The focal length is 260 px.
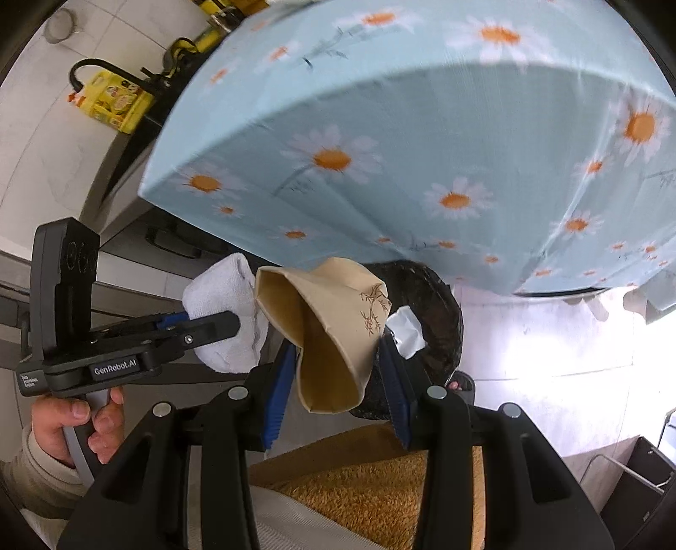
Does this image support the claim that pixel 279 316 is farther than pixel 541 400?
No

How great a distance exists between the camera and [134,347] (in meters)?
0.099

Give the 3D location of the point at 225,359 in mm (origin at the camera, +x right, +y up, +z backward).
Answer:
(-83, -60, -178)

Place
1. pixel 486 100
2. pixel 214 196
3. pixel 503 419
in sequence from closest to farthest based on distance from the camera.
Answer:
pixel 503 419
pixel 486 100
pixel 214 196

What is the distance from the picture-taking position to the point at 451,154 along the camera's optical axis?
0.126 metres

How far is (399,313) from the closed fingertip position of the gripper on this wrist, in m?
0.350

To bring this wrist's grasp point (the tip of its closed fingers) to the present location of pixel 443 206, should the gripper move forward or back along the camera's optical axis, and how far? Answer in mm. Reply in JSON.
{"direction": "forward", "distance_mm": 58}

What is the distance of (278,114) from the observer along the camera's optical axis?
0.362ft

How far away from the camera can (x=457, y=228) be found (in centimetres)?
22.0

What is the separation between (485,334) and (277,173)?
850 mm

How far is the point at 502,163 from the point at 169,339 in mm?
222

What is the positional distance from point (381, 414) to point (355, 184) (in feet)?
1.088

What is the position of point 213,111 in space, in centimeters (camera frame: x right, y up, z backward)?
(-8.9, 12.4, -14.5)

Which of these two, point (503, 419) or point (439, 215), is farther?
point (439, 215)

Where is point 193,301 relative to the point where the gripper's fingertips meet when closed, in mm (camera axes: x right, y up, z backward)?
(-104, 21, -40)

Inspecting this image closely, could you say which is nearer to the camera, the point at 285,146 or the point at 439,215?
the point at 285,146

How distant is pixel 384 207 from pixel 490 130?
0.115 metres

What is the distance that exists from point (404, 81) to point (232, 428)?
5.60 inches

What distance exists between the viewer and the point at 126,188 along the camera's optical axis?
0.785ft

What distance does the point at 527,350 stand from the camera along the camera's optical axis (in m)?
0.681

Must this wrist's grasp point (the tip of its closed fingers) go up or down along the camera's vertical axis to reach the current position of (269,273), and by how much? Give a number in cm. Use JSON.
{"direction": "up", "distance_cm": 4.0}

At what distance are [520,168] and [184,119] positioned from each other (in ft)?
0.905

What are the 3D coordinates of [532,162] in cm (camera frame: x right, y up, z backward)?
(11.9, 7.1, -11.1)

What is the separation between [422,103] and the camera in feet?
0.310

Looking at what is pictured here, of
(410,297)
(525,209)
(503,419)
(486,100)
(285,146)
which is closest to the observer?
(503,419)

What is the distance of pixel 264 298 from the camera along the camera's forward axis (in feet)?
0.372

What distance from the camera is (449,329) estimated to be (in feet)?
1.219
